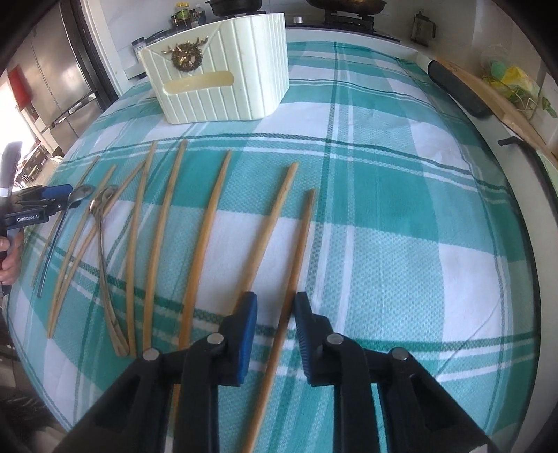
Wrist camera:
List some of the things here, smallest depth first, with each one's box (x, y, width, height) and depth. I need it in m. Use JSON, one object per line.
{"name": "metal spoon", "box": [90, 185, 39, 172], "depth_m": 0.113}
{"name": "wooden chopstick", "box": [178, 151, 54, 198], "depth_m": 0.128}
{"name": "wooden chopstick", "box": [232, 162, 66, 150], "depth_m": 0.140}

